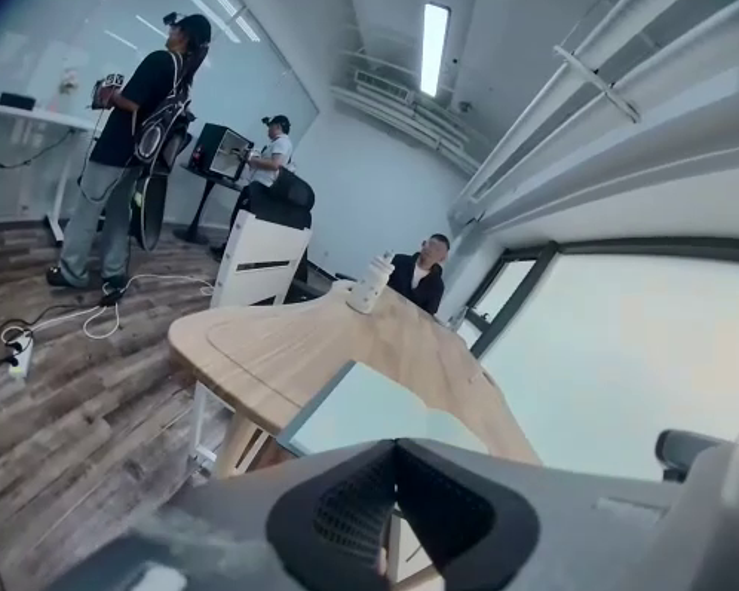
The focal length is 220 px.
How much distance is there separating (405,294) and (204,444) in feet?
4.861

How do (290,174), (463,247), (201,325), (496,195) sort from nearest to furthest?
(201,325), (290,174), (496,195), (463,247)

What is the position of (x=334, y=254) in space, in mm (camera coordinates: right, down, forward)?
(-565, -665, 3633)

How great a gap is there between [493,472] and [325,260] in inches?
147.43

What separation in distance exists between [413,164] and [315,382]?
3783 mm

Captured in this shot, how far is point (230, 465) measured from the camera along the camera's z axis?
0.339 m

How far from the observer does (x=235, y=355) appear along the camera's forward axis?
234mm

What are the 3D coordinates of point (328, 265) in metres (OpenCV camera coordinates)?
(-0.667, -0.502, 3.670)

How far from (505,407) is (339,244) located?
3353mm

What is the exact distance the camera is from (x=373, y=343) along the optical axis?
0.490m

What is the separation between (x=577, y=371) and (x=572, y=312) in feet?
1.329

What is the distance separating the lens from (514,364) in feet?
4.034

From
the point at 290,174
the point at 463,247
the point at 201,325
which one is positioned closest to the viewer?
the point at 201,325

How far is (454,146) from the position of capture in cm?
279.2

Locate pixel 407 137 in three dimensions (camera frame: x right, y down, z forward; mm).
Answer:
(557, -2539, 3220)

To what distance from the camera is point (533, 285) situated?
1.471m

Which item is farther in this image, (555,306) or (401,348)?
(555,306)

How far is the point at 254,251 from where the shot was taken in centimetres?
48.7

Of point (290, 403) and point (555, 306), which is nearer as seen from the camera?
point (290, 403)

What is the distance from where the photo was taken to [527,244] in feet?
5.857

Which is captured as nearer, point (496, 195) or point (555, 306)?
point (555, 306)

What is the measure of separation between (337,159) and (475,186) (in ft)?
7.666

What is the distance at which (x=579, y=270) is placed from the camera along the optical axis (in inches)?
43.11
